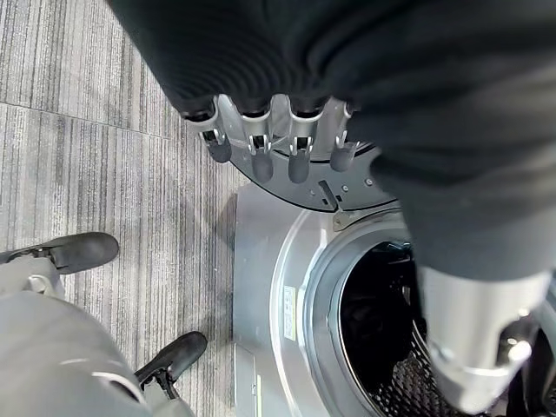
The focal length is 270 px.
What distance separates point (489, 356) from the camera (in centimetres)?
9.3

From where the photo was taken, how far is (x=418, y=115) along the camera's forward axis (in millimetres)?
60

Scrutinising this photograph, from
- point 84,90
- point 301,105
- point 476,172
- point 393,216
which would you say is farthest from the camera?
point 84,90

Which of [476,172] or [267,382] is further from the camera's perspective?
[267,382]

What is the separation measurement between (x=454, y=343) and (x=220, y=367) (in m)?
0.65

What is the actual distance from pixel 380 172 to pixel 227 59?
5.2cm

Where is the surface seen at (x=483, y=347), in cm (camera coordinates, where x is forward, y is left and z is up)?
(8.9, -6.5, -4.0)

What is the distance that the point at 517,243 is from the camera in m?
0.07

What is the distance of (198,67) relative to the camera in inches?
2.97

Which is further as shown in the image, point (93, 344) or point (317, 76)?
point (93, 344)

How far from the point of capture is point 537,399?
242 millimetres

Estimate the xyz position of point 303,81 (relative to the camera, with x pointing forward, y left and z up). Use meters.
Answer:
(0.077, -0.005, 0.040)

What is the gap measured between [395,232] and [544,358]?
0.18 meters

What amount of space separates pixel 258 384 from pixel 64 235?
0.46 metres

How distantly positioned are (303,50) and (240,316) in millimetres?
614

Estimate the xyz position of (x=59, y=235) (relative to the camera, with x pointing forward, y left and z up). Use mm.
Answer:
(480, 396, -21)

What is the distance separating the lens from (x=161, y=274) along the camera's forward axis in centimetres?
57.0

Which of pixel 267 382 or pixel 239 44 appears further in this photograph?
pixel 267 382

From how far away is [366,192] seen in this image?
30.9 cm

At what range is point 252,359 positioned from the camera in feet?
1.89

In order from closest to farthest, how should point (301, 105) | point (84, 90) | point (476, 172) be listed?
point (476, 172), point (301, 105), point (84, 90)

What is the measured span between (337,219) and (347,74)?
1.200 feet

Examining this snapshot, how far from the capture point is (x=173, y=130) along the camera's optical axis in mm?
586
